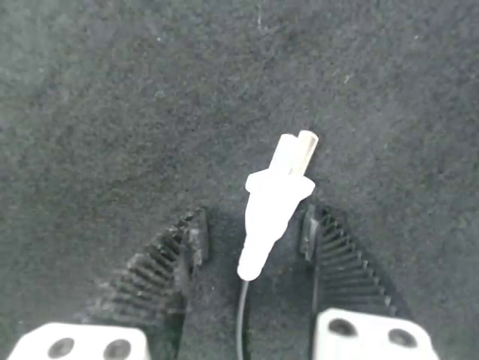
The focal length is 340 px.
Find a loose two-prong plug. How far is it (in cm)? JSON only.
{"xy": [276, 196], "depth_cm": 10.7}
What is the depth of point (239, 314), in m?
0.130
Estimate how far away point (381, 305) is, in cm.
8.1
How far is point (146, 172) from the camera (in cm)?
11.6
